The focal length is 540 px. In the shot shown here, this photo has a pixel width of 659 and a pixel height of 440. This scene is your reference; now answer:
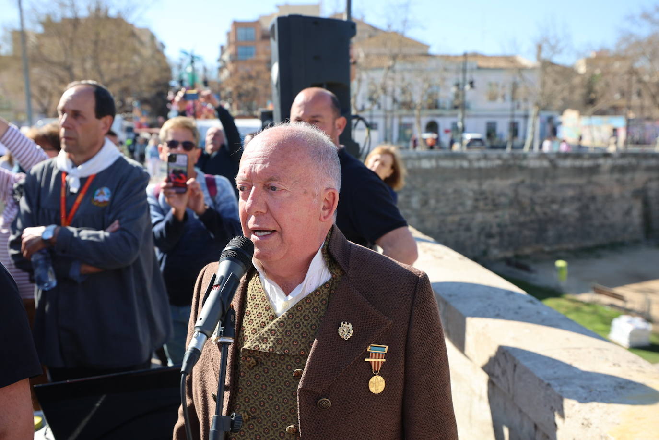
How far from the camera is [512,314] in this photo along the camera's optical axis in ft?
8.50

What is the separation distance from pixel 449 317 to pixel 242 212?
5.57 feet

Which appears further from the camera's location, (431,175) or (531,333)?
(431,175)

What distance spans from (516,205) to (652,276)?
19.2 ft

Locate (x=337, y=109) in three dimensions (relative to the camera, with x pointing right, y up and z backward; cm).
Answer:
(4, 56, -273)

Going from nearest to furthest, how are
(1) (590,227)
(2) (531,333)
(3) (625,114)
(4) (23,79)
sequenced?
(2) (531,333)
(1) (590,227)
(4) (23,79)
(3) (625,114)

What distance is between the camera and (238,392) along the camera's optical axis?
1.57 m

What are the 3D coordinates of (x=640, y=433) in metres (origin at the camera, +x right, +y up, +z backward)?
(0.91, -0.62, -1.56)

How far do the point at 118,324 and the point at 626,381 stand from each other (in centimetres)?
219

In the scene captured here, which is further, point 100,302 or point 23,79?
point 23,79

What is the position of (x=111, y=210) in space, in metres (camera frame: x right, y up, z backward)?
(-1.07, 0.05, -2.62)

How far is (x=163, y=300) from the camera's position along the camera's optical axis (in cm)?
290

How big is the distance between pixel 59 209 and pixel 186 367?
1799 millimetres

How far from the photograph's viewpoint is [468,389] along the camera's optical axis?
8.63 ft

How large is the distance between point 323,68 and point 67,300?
2301mm

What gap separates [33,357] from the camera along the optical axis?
51.4 inches

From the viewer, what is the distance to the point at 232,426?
4.53ft

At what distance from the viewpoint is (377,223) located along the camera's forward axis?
2.46 meters

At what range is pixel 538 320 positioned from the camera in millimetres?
2521

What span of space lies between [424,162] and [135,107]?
13987mm

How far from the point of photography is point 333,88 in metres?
4.02

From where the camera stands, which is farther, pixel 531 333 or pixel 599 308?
pixel 599 308

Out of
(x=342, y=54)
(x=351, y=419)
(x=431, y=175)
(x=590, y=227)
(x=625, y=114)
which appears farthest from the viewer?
(x=625, y=114)
